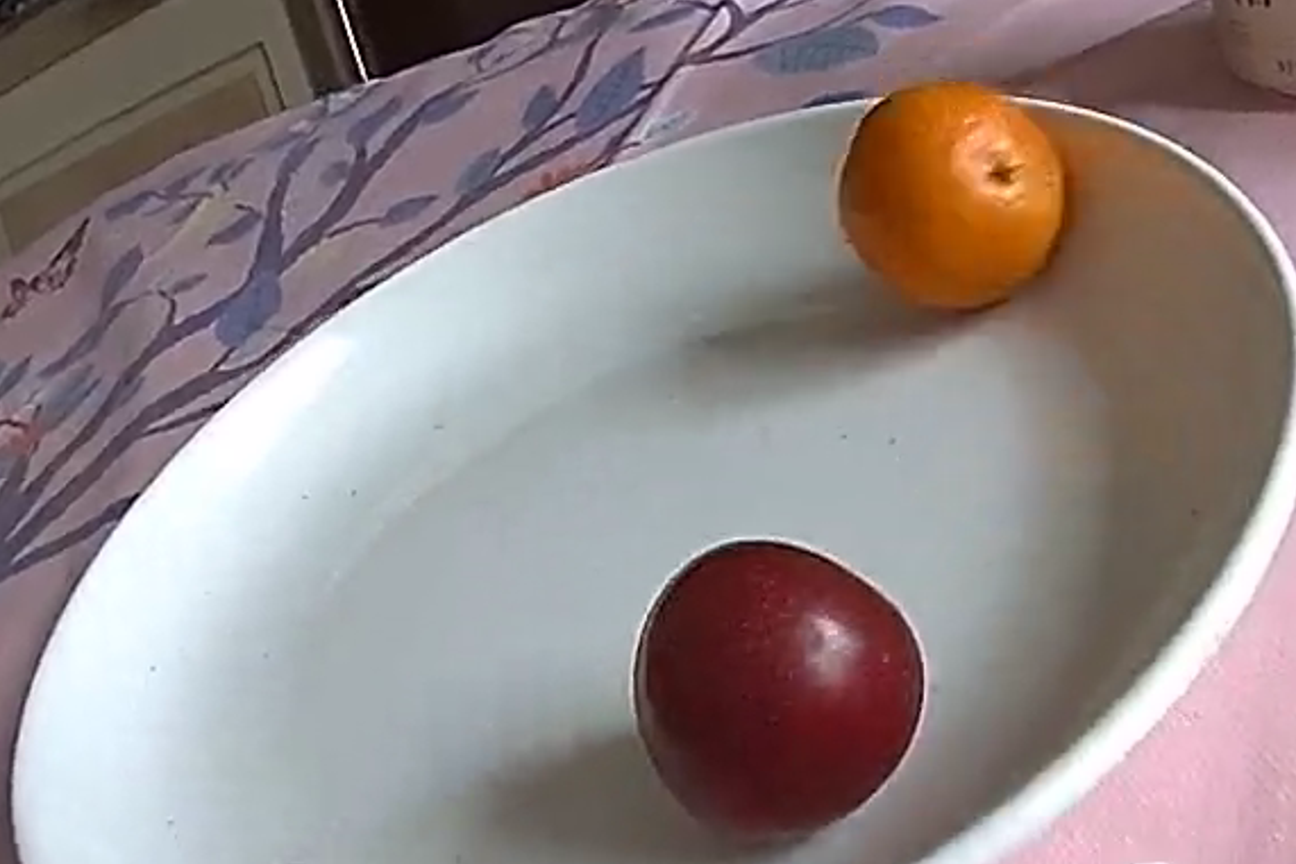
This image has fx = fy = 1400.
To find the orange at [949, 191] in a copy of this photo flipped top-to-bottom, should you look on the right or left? Right.
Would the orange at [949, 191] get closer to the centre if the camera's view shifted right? Yes.
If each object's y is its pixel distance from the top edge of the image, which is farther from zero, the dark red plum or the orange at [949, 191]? The dark red plum.
